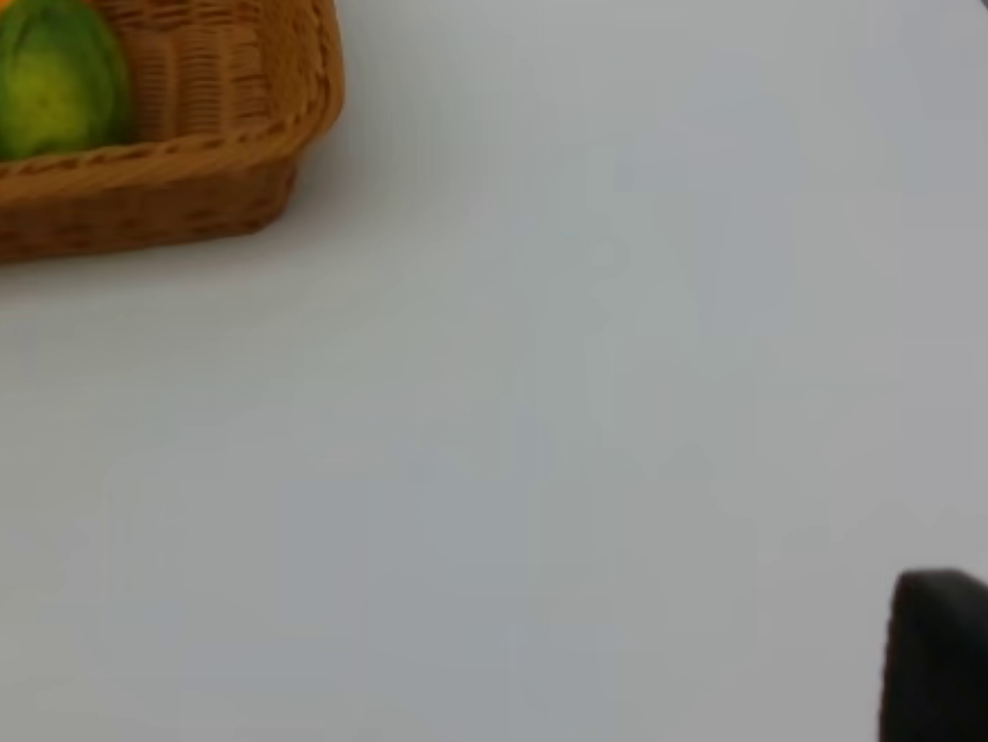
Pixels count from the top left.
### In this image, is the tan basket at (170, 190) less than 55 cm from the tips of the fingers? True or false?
true

